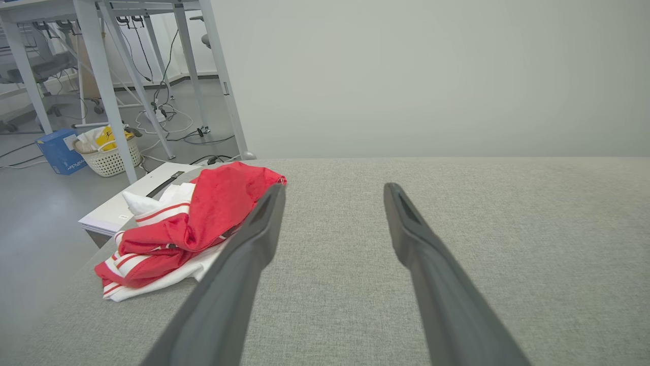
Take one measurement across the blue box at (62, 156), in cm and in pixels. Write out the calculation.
True span ~ 21.7 cm
Edge pixels: (53, 132), (70, 174)
Span in pixels = sqrt((70 - 53)**2 + (174 - 132)**2) = 45 px
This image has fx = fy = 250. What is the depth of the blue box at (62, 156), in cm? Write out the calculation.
Depth = focal length * true span / span in pixels = 250 * 21.7 / 45 = 120.6 cm
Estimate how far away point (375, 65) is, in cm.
58.1
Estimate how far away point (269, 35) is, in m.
0.575
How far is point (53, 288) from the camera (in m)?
0.693
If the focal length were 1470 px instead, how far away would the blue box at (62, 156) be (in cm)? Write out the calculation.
Depth = focal length * true span / span in pixels = 1470 * 21.7 / 45 = 708.9 cm
